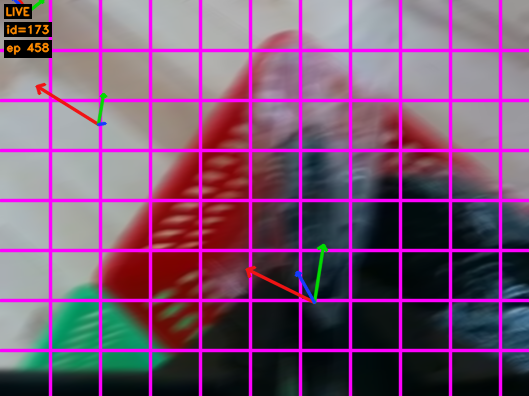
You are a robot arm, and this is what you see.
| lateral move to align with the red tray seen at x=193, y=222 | 4 centimeters to the left |
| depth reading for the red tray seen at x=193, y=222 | 17 centimeters |
